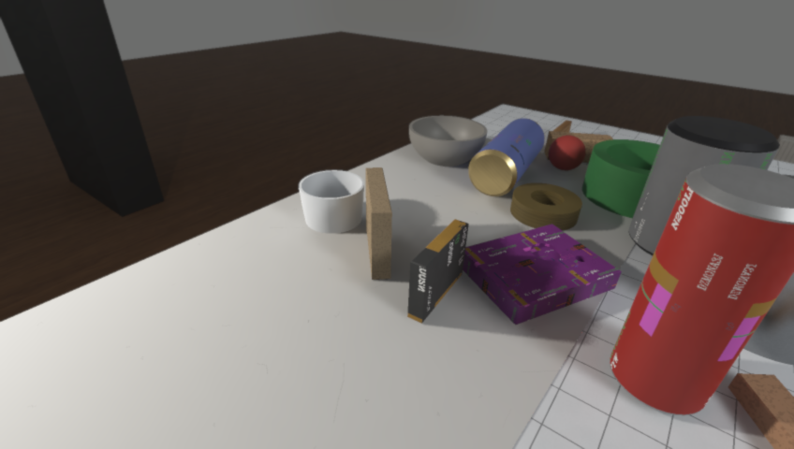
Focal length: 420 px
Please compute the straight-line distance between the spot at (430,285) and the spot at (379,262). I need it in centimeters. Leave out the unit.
5.5

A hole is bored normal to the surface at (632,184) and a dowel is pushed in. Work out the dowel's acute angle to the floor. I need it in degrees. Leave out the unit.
0

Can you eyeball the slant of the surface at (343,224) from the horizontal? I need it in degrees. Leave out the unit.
84

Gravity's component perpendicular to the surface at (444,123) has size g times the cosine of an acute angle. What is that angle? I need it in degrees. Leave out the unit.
83

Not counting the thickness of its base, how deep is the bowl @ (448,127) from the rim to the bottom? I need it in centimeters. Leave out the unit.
3.9

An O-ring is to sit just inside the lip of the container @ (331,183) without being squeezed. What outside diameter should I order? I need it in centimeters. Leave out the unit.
5.6

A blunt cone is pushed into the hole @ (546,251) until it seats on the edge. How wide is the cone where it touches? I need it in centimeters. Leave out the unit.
2.4

